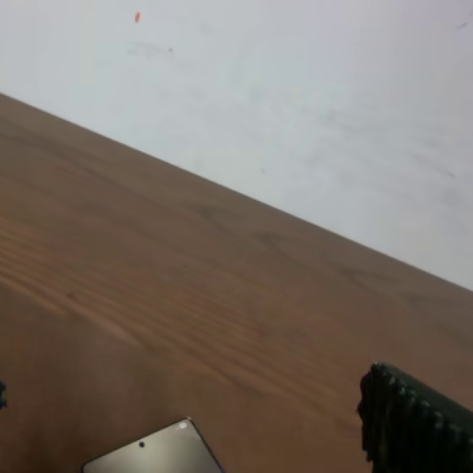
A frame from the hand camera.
In gripper coordinates, how is the phone offset from the fingertips (centimetres)? Count right and down and forward as positive.
-0.6, +15.2, +9.8
